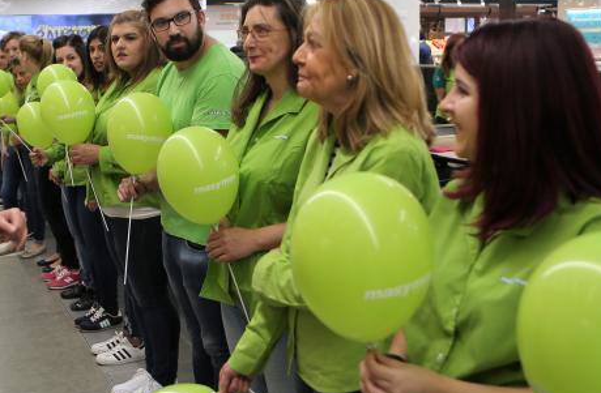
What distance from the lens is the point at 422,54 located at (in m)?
9.99

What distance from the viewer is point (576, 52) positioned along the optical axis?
133 cm

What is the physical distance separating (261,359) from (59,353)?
8.91ft

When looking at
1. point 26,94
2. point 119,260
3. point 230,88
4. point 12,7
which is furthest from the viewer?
point 12,7

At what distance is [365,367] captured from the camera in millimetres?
1336

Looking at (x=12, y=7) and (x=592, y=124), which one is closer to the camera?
(x=592, y=124)

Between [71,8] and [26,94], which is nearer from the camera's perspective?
[26,94]

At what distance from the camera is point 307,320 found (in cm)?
187

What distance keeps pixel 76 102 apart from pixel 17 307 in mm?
2004

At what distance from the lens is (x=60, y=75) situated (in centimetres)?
432

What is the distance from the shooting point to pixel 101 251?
15.0 ft

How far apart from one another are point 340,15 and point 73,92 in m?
2.12

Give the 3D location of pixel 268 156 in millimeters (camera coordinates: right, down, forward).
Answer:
(-91, -113, 2344)

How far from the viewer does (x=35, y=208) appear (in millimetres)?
6716

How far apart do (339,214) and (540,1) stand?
2359cm

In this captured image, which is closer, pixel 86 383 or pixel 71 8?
pixel 86 383

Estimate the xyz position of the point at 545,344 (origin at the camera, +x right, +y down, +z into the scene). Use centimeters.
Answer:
(29, 17, 101)

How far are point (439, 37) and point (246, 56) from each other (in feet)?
50.7

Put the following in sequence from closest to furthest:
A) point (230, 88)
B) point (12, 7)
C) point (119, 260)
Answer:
point (230, 88), point (119, 260), point (12, 7)

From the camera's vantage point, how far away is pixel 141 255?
3.43 meters

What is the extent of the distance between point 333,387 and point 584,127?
0.80 m

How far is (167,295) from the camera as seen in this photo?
11.5ft

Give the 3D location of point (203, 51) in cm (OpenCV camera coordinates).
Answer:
(-35, -52, 302)
